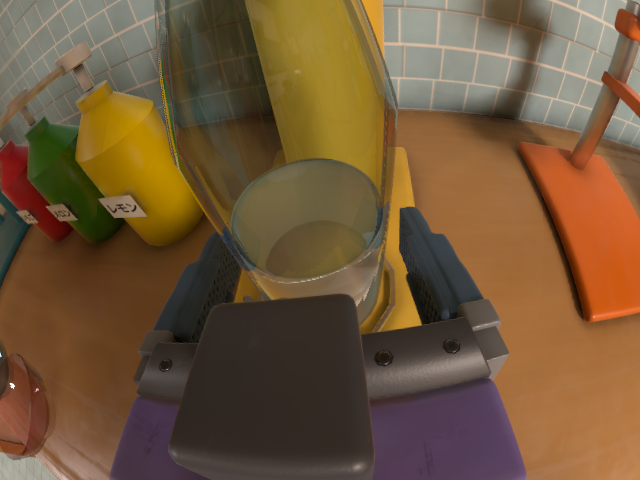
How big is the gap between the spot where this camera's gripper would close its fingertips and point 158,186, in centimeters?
16.5

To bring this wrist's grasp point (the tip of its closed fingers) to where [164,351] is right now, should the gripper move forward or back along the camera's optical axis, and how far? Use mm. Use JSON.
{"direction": "back", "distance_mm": 85}

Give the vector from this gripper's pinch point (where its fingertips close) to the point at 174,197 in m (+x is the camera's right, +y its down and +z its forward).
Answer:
(-0.136, -0.041, 0.088)

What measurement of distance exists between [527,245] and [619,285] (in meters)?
0.118

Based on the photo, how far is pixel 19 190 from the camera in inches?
8.91

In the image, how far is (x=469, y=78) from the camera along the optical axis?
0.308 meters

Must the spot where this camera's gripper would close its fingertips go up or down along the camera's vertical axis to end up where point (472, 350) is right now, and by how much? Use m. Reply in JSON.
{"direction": "down", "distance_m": 0.028}

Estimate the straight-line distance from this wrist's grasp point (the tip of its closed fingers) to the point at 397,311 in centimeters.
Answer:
8.7

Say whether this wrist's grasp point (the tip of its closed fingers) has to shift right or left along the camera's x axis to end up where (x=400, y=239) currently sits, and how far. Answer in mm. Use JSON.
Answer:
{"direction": "right", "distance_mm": 47}

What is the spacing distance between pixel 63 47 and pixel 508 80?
0.710 meters

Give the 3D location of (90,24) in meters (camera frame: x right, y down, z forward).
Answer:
(-0.352, -0.331, 0.243)

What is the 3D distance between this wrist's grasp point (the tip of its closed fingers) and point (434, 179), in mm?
189

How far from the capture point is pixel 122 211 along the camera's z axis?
0.739ft

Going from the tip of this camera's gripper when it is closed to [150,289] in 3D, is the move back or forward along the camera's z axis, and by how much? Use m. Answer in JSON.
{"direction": "forward", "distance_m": 0.090}

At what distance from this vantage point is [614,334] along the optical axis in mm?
154

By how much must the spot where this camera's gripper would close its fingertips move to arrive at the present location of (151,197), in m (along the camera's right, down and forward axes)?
(-0.150, -0.039, 0.067)

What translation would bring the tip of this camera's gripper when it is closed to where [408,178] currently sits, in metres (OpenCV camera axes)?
(0.091, -0.061, 0.112)

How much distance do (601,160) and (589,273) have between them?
0.230m

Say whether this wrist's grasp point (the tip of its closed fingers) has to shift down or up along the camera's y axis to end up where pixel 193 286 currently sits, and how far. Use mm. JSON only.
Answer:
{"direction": "down", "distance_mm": 20}

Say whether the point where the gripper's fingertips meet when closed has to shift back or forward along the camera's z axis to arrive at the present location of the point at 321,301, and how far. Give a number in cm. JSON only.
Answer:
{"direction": "back", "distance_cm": 10.4}
